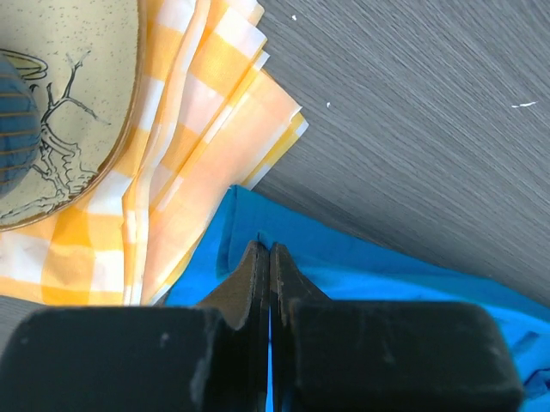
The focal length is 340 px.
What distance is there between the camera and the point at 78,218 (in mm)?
176

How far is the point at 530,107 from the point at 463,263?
13.3 centimetres

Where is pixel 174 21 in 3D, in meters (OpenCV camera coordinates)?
(-0.050, -0.092, 0.165)

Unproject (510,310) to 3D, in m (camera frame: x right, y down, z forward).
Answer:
(0.202, 0.088, 0.287)

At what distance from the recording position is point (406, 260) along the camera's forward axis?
261mm

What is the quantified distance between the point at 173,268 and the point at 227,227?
4.9 centimetres

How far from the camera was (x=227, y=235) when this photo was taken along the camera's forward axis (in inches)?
8.03

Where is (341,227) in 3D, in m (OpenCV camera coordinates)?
(0.049, 0.014, 0.250)

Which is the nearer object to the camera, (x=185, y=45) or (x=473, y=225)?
(x=185, y=45)

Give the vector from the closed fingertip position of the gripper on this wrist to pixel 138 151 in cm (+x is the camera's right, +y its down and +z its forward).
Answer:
(-6.7, -4.7, 2.2)

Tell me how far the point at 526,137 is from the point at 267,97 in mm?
213

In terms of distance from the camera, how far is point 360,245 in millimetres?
247

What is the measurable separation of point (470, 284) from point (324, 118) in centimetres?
18.9

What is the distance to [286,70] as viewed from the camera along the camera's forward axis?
0.21 meters

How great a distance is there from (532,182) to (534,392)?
0.768 ft

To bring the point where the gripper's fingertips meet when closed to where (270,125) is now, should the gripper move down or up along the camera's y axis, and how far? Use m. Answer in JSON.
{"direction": "up", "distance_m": 0.069}

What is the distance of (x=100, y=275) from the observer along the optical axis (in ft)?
0.62

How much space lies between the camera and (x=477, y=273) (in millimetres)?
295

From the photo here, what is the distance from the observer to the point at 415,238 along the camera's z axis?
0.880ft

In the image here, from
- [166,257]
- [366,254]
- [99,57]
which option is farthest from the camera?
[366,254]

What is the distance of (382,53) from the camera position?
0.719 ft

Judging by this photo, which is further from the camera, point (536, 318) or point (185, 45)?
point (536, 318)

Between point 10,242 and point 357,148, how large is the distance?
21.5cm

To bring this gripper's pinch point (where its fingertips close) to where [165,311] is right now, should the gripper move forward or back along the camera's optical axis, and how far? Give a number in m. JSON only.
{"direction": "back", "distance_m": 0.115}

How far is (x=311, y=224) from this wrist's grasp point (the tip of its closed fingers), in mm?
91

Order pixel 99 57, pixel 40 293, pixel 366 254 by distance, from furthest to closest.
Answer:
pixel 366 254
pixel 40 293
pixel 99 57
